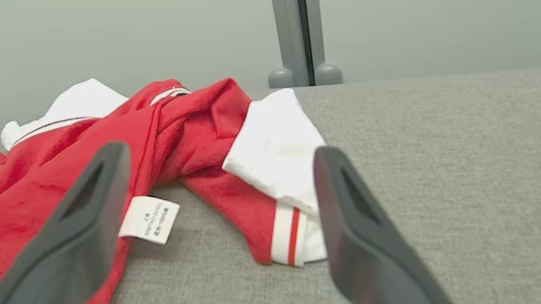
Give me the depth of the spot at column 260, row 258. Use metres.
0.248
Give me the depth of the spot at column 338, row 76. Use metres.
0.697
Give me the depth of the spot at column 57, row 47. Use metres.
0.743
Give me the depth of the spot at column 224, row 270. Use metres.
0.250
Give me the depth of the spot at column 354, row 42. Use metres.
0.672
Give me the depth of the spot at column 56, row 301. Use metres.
0.069
